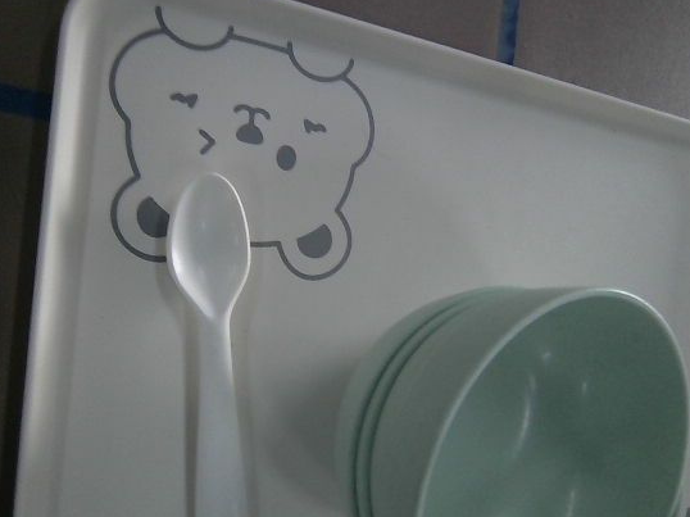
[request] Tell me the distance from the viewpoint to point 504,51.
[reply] Point 504,51 sits about 34.1 cm away.
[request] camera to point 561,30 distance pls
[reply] 36.3 cm, roughly.
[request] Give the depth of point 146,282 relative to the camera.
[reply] It's about 25.0 cm away.
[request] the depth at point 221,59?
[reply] Roughly 26.1 cm from the viewpoint.
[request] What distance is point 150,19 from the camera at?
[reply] Approximately 24.8 cm.
